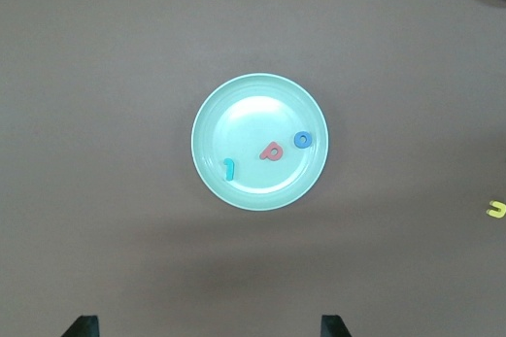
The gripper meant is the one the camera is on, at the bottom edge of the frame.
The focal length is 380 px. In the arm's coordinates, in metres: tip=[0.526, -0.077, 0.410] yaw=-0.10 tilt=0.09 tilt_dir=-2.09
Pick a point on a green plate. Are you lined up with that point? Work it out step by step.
Green plate: at (258, 134)
Where the gripper would land: (237, 178)
Offset right in the image ≈ 0.033 m
Offset up in the image ≈ 0.065 m
Image right, in the arm's axes = (cos(yaw), sin(yaw)) = (cos(-0.10), sin(-0.10)) = (0.995, -0.100)
Image up, in the arm's axes = (-sin(yaw), cos(yaw)) = (0.100, 0.995)
Move = offset right × image right + offset up × image up = 0.033 × (0.995, -0.100) + 0.065 × (0.100, 0.995) = (0.039, 0.061) m
New position = tip + move = (0.526, -0.077) + (0.039, 0.061) = (0.565, -0.016) m
Distance to move = √(0.039² + 0.061²) = 0.072 m
Lined up (within 0.02 m)? 0.072 ≥ 0.02, so no
